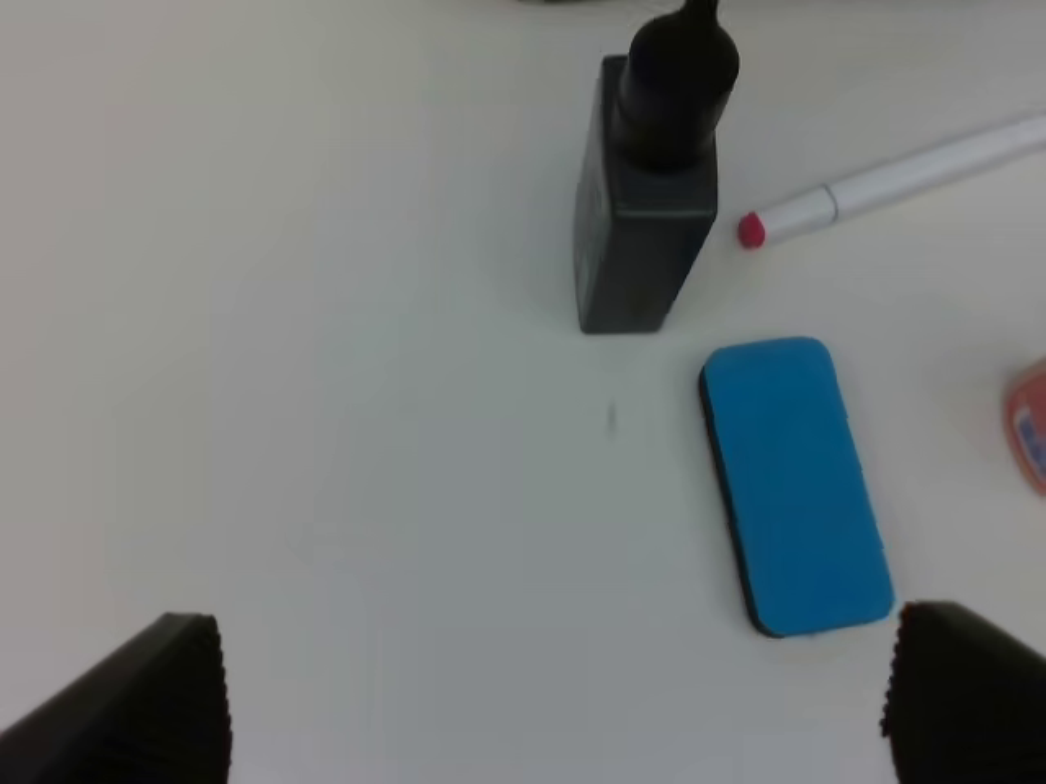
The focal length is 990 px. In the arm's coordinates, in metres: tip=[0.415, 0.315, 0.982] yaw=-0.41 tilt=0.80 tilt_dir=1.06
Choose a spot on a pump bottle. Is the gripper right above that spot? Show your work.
Pump bottle: at (648, 244)
Where the gripper would land: (465, 749)
Gap right in the image ≈ 0.052 m
Gap up in the image ≈ 0.150 m
Image right, in the arm's axes = (cos(yaw), sin(yaw)) = (cos(-0.41), sin(-0.41)) = (0.917, -0.399)
Image up, in the arm's axes = (-sin(yaw), cos(yaw)) = (0.399, 0.917)
Move = gap right · image right + gap up · image up = 0.052 · (0.917, -0.399) + 0.150 · (0.399, 0.917) = (0.108, 0.117) m
New position = tip + move = (0.415, 0.315) + (0.108, 0.117) = (0.523, 0.432) m
Length of the move = √(0.108² + 0.117²) = 0.159 m
Lined up (within 0.02 m)? 0.159 ≥ 0.02, so no
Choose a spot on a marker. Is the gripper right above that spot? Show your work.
Marker: at (916, 172)
Where the gripper would land: (465, 749)
Gap right in the image ≈ 0.196 m
Gap up in the image ≈ 0.243 m
Image right, in the arm's axes = (cos(yaw), sin(yaw)) = (cos(-0.41), sin(-0.41)) = (0.917, -0.399)
Image up, in the arm's axes = (-sin(yaw), cos(yaw)) = (0.399, 0.917)
Move = gap right · image right + gap up · image up = 0.196 · (0.917, -0.399) + 0.243 · (0.399, 0.917) = (0.277, 0.145) m
New position = tip + move = (0.415, 0.315) + (0.277, 0.145) = (0.692, 0.460) m
Length of the move = √(0.277² + 0.145²) = 0.313 m
Lined up (within 0.02 m)? 0.313 ≥ 0.02, so no
